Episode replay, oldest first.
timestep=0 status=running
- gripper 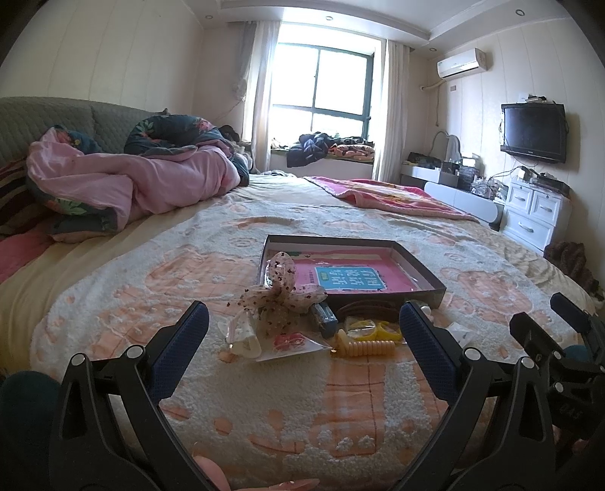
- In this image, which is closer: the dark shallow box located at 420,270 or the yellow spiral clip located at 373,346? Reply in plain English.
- The yellow spiral clip, it seems.
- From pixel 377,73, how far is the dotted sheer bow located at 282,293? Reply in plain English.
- Estimated: 3.610 m.
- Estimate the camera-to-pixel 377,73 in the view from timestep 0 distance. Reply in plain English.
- The camera is 2.617 m from pixel 377,73 in the view from timestep 0.
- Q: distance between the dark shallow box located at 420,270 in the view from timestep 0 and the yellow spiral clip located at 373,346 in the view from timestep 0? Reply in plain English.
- 0.236 m
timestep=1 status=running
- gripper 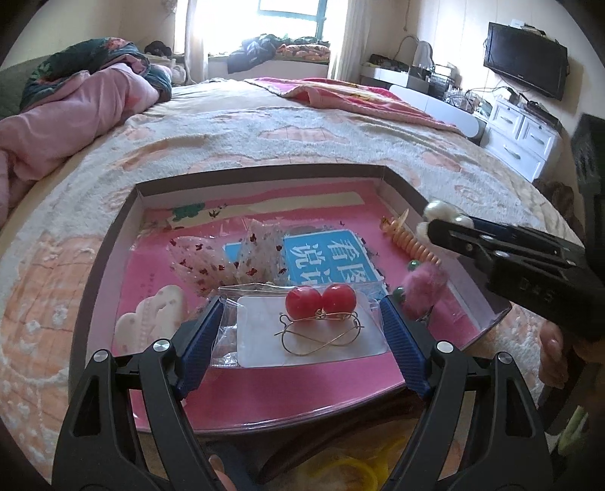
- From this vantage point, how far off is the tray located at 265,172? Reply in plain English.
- Maybe 0.240 m.
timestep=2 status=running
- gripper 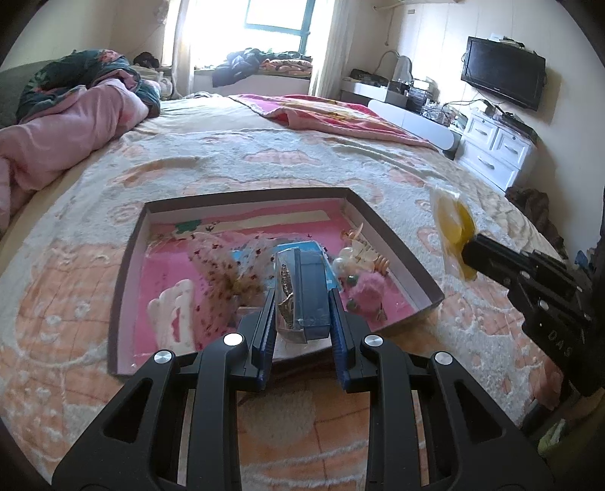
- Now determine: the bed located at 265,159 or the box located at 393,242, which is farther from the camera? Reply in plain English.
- The bed is farther.
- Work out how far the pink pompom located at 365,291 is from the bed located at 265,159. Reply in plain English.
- 0.382 m
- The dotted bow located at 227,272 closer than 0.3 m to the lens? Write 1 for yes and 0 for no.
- 1
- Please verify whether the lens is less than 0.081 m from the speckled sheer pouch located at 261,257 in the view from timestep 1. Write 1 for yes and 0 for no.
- 0
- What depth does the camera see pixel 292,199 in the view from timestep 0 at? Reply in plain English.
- About 1.036 m.
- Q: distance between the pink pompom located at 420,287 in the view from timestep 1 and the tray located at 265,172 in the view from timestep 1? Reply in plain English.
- About 0.187 m apart.
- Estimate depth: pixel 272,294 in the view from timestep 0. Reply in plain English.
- Somewhere near 0.271 m.
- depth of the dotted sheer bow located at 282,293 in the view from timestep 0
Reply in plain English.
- The dotted sheer bow located at 282,293 in the view from timestep 0 sits about 0.273 m away.
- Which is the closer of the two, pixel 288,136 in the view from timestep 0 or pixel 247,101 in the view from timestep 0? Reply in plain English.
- Pixel 247,101 in the view from timestep 0 is closer.
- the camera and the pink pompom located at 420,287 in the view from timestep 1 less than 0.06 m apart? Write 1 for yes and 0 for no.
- 0
